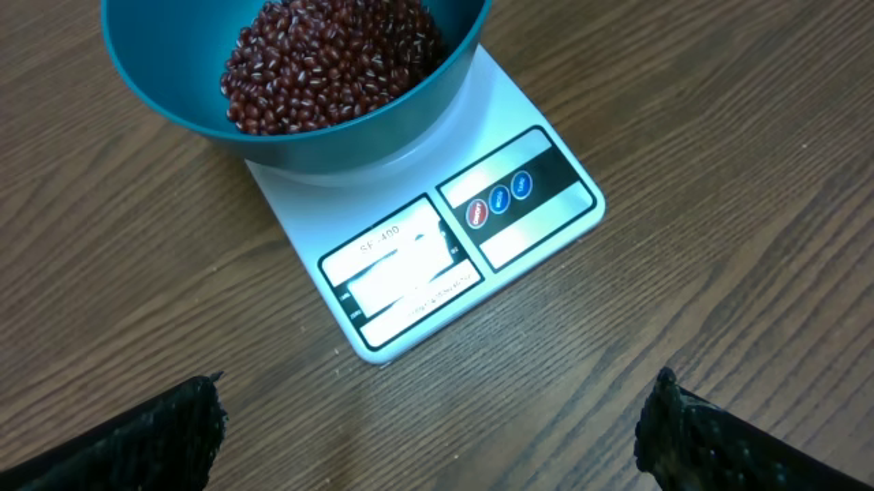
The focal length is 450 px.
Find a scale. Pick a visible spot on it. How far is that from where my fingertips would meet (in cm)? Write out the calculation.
Where the fingertips would meet: at (435, 404), depth: about 9.5 cm
Scale: at (419, 229), depth: about 23.2 cm
Ahead = object depth - fingertip depth = 23.2 - 9.5 = 13.7 cm
Right of the fingertips: about -0.9 cm
Down from the fingertips: about -4.3 cm
Total distance = sqrt(ahead^2 + right^2 + down^2) = sqrt(13.7^2 + (-0.9)^2 + (-4.3)^2) = 14.4 cm
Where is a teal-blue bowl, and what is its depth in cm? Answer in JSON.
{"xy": [171, 36], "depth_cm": 21.2}
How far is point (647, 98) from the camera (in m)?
0.27
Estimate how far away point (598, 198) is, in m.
0.23
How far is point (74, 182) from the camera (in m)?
0.28
